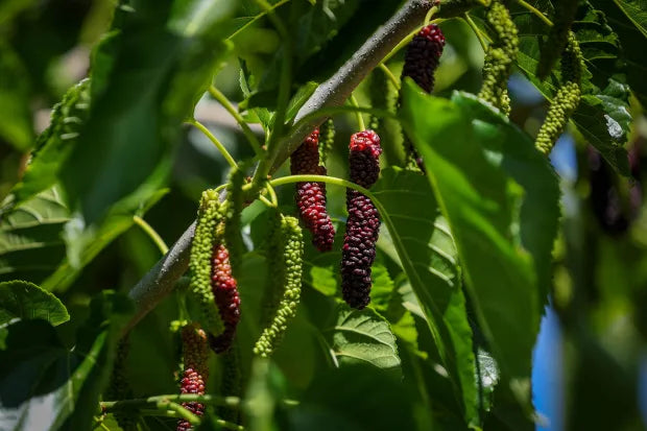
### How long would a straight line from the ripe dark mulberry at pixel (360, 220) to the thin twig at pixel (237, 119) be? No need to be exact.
around 7 cm

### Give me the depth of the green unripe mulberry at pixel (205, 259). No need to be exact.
around 60 cm

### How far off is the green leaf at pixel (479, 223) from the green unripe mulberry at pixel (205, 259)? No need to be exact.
around 11 cm

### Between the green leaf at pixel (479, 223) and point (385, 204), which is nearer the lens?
the green leaf at pixel (479, 223)

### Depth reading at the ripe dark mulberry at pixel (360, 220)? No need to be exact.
around 66 cm

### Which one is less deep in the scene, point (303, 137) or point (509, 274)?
point (509, 274)

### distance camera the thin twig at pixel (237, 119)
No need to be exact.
around 68 cm

